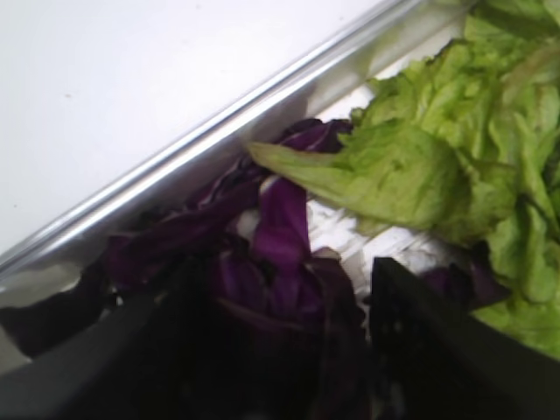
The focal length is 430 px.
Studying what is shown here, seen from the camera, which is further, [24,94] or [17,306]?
[24,94]

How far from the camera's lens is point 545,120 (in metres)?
0.121

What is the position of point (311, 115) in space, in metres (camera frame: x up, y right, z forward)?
(0.024, 0.010, 0.138)

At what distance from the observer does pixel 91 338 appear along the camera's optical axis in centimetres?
7.8

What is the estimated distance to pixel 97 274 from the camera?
0.128 m

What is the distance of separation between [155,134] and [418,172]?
86 millimetres

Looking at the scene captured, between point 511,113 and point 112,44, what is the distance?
126mm

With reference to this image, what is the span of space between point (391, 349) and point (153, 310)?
0.168 ft

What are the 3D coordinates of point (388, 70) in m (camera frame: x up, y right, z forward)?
(0.040, 0.036, 0.145)

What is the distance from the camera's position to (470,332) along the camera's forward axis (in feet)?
0.257

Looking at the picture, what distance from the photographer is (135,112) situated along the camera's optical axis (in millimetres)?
145

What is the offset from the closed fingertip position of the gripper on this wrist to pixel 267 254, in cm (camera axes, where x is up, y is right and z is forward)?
(0.9, -0.5, 0.1)

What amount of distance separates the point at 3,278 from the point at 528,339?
14.2 centimetres

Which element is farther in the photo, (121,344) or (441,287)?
(441,287)

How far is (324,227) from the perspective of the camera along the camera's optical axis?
0.140 metres

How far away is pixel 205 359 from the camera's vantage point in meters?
0.107

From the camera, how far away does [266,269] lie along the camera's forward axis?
0.117 m

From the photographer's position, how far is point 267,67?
0.147 meters

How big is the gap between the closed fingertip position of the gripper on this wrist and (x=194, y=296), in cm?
2.7

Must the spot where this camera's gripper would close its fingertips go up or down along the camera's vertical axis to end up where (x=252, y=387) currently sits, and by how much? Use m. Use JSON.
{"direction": "down", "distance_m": 0.019}

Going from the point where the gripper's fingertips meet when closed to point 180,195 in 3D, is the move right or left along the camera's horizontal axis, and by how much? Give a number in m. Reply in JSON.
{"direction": "left", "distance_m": 0.029}

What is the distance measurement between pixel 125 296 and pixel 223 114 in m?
0.055

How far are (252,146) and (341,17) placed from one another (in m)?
0.063

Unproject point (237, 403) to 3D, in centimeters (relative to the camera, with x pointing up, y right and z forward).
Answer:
(-5.1, -1.0, 10.4)

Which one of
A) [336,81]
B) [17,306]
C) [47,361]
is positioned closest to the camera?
[47,361]

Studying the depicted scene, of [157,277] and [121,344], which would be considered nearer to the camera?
[121,344]

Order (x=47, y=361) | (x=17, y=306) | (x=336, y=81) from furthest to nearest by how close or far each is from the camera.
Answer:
(x=336, y=81) > (x=17, y=306) > (x=47, y=361)
